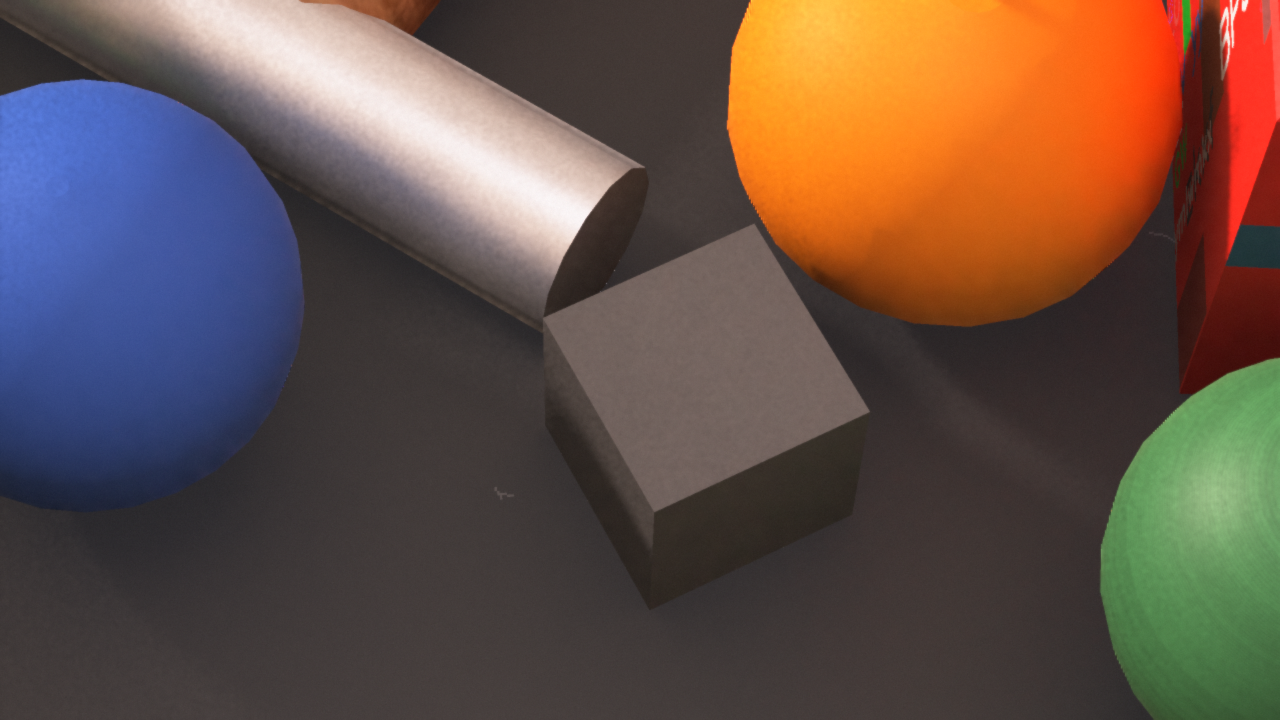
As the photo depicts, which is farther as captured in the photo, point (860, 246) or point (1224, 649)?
point (860, 246)

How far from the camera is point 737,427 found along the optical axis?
42.3 centimetres

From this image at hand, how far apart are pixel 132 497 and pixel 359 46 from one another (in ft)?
0.240

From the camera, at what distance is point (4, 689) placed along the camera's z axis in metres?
0.438

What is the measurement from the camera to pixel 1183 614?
0.399m

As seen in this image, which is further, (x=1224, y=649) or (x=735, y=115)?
(x=735, y=115)

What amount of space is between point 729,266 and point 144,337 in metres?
0.078

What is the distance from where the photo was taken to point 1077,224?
0.429m

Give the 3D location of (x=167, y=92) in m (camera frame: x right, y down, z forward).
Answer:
(-0.066, -0.038, 0.463)

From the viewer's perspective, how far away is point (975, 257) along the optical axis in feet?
1.405

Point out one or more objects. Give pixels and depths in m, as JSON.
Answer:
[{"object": "ball", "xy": [134, 296], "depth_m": 0.407}]

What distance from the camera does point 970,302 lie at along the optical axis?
436 millimetres

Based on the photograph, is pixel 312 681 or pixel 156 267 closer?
pixel 156 267

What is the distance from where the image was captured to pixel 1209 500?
39.8 cm

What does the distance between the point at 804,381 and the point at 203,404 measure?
7.7 cm

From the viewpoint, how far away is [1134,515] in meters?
0.409

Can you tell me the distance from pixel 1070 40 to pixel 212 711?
14.3cm

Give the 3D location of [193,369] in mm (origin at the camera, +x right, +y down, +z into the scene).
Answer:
(-56, 1, 413)
